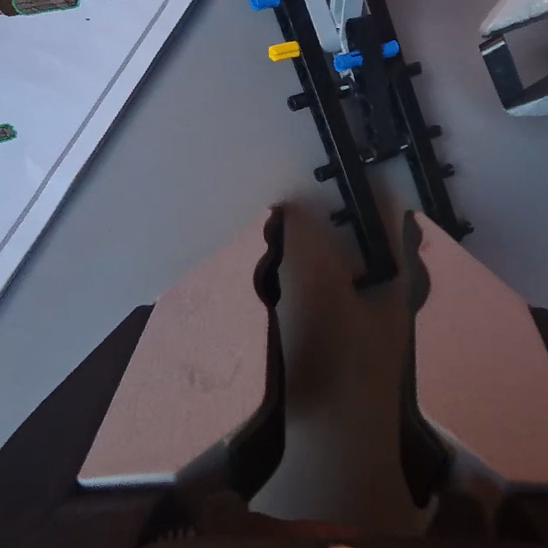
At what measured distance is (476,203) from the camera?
0.181 meters

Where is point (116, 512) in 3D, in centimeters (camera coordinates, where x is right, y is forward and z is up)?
(-1.9, 6.5, -3.1)

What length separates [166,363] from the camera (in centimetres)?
8.5

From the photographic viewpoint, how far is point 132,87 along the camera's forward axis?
0.480 feet

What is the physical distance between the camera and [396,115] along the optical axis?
16.0 cm

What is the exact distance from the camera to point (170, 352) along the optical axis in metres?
0.087

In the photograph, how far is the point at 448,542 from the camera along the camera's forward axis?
51 mm

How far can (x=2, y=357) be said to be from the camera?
0.131m

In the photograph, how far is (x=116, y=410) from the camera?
78mm

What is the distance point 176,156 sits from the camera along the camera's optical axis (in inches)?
5.93
